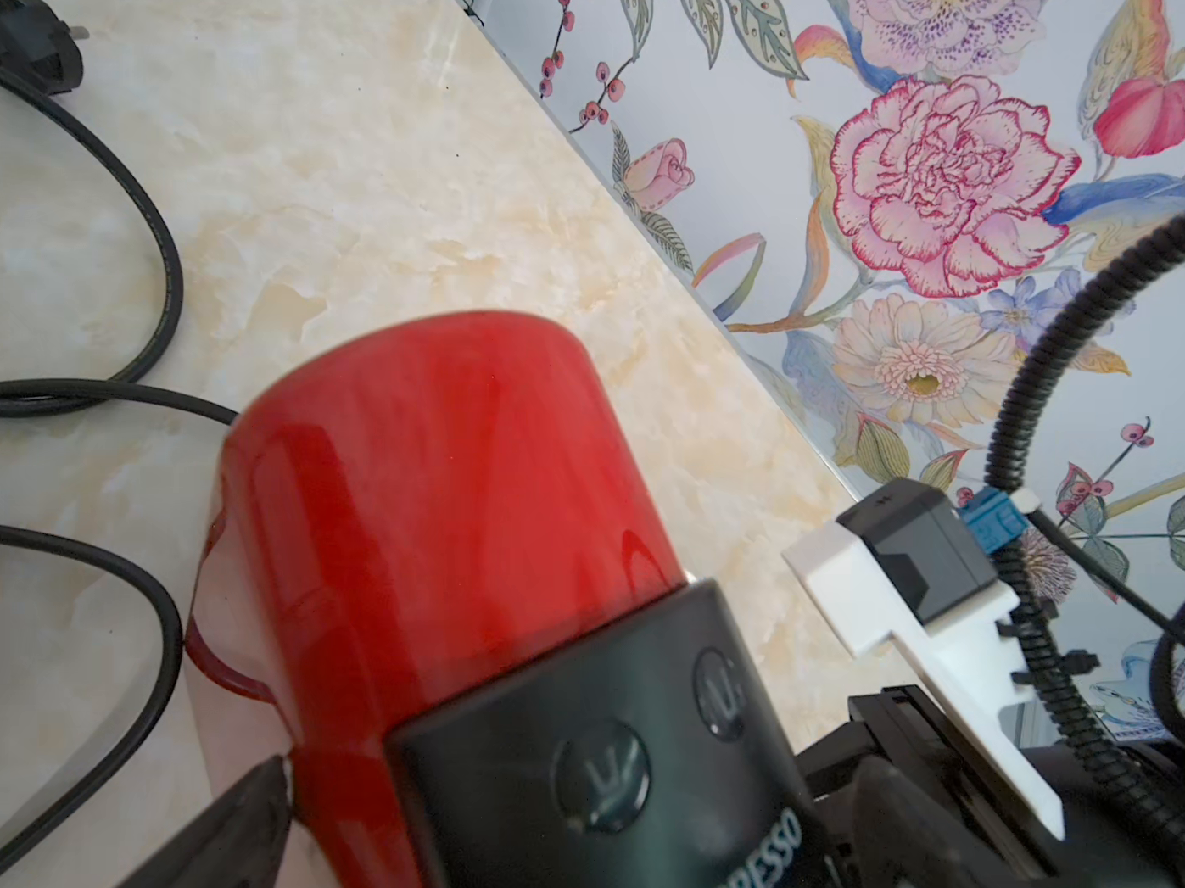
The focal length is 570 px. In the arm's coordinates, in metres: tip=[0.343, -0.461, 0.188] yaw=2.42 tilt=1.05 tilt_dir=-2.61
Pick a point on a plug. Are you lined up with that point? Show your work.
Plug: pixel (12, 29)
Going straight down, the gripper lands at: (573, 796)
Error right in the image ≈ -0.204 m
Error up in the image ≈ 0.280 m
Image right, in the arm's axes = (cos(yaw), sin(yaw)) = (cos(2.42), sin(2.42)) = (-0.751, 0.661)
Image up, in the arm's axes = (-sin(yaw), cos(yaw)) = (-0.661, -0.751)
Move = error right * image right + error up * image up = -0.204 * (-0.751, 0.661) + 0.280 * (-0.661, -0.751) = (-0.032, -0.345) m
Target = tip + move = (0.343, -0.461) + (-0.032, -0.345) = (0.311, -0.806) m
Distance to move = sqrt((-0.032)^2 + (-0.345)^2) = 0.346 m
Lined up (within 0.02 m)? 0.346 >= 0.02, so no
